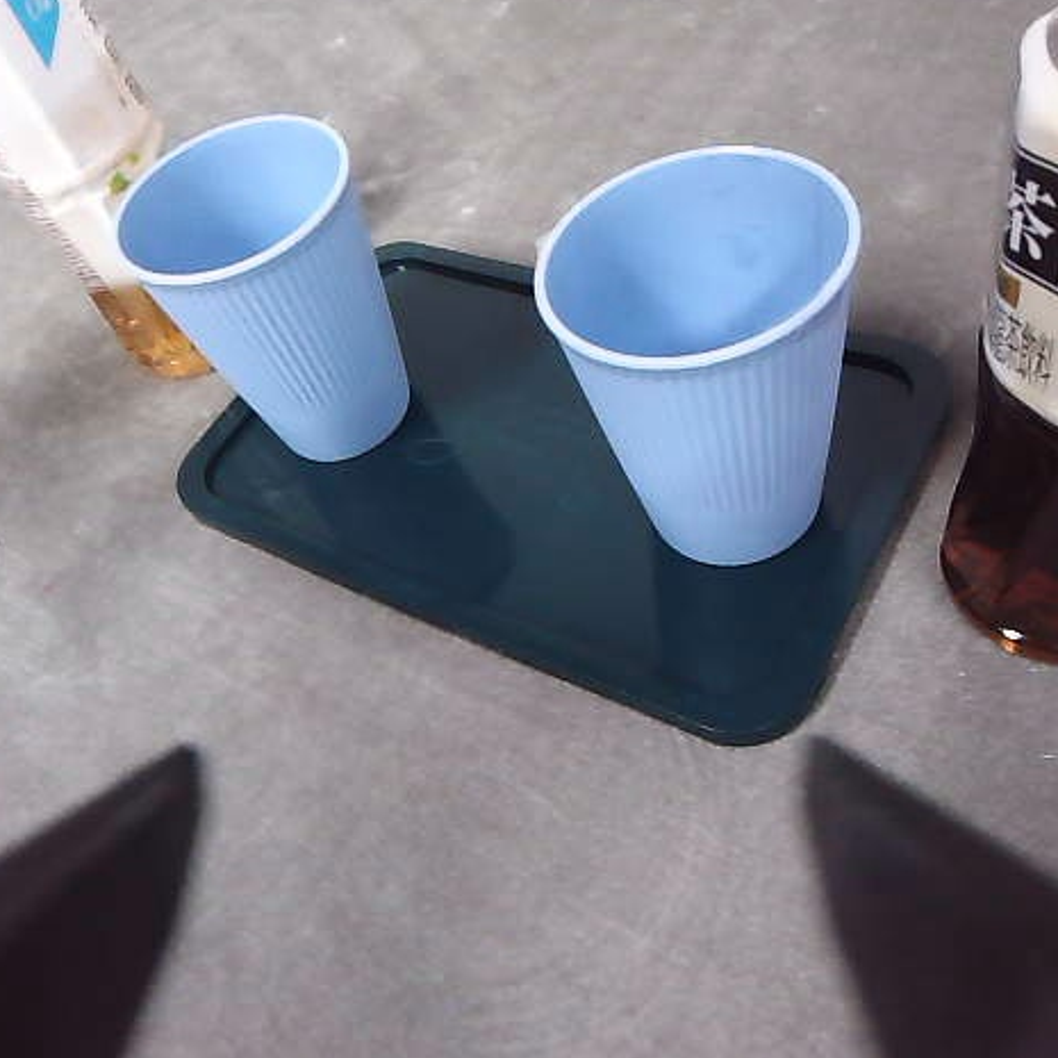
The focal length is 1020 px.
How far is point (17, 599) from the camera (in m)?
0.41
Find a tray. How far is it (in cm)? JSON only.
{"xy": [497, 524], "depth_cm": 36.6}
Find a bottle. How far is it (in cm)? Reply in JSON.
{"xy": [17, 58], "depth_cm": 34.0}
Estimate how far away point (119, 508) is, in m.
0.43
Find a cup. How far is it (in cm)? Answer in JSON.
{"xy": [695, 278], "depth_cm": 31.5}
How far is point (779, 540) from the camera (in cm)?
32.2
